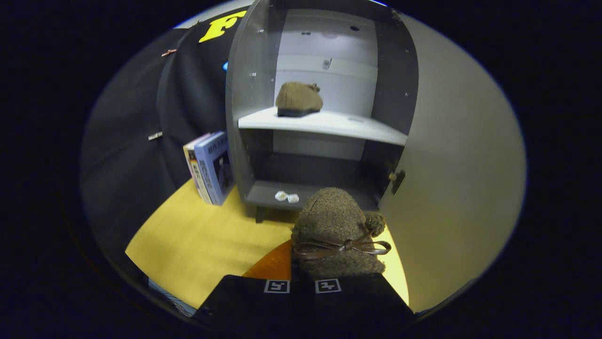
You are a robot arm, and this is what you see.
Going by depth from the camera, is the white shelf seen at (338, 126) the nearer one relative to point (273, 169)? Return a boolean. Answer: true
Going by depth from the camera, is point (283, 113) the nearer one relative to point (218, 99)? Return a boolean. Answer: true
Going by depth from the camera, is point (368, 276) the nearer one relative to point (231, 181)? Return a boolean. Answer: true
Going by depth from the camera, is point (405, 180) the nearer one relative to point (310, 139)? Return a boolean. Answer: true
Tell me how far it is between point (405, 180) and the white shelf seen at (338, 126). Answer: ~18.0 cm
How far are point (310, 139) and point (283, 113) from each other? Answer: ~29.8 cm
